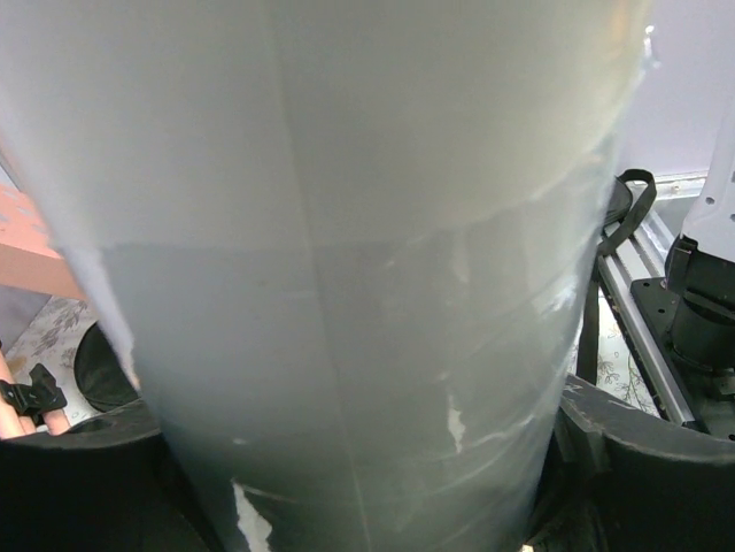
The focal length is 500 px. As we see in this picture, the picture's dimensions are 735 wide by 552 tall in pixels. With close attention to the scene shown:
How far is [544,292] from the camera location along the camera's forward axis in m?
0.060

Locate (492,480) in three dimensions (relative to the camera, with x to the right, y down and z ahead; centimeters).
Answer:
(1.9, 3.1, 7.3)

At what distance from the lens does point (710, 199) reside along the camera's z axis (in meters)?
0.309

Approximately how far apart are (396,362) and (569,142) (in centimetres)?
3.0

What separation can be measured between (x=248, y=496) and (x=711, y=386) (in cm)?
44.6

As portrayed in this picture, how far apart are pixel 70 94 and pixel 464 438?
0.058m

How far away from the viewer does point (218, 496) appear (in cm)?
7.8

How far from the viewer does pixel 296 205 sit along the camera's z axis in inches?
1.81

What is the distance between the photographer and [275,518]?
7.5 centimetres

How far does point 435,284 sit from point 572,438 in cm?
4.5

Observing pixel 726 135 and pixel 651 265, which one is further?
pixel 651 265

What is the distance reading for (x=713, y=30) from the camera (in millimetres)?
544

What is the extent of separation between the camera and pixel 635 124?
2.017ft

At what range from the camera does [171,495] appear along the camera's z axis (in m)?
0.076

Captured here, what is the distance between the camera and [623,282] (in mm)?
517

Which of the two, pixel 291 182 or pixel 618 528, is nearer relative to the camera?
pixel 291 182

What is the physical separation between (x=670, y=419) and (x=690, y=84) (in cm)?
42.6

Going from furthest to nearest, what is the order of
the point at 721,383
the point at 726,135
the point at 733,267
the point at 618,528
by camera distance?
the point at 721,383
the point at 733,267
the point at 726,135
the point at 618,528

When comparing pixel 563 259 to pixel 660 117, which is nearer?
pixel 563 259

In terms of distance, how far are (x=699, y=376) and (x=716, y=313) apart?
0.070 meters

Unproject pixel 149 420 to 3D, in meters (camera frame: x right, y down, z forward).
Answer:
(-0.034, 0.023, 0.080)

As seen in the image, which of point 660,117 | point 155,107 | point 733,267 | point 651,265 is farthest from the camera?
point 660,117

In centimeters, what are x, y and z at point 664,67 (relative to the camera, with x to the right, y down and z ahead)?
(35.9, -25.2, 57.1)
